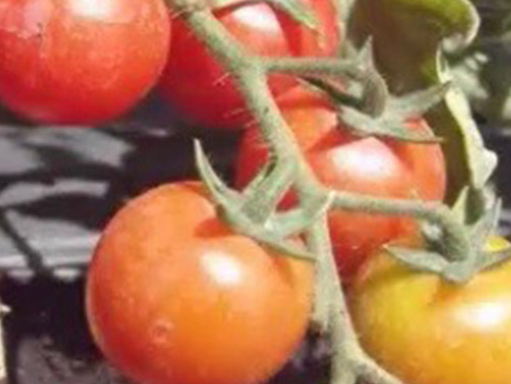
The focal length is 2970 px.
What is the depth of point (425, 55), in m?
0.449
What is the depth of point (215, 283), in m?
0.385
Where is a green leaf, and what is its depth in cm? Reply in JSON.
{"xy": [423, 60], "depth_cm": 45.0}
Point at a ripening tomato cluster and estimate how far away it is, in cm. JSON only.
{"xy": [93, 60], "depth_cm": 40.1}
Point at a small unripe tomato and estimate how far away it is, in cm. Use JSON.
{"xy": [462, 332], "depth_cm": 40.8}
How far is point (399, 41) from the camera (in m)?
0.452
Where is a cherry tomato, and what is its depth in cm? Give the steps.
Location: (191, 298)
Endpoints: (101, 239), (286, 359)
Apparent size = sqrt((286 - 101)^2 + (359 - 239)^2) = 221 px
Physical size ≈ 2.9 cm
Distance = focal length * physical size / apparent size = 2970 * 2.9 / 221 = 39.0 cm
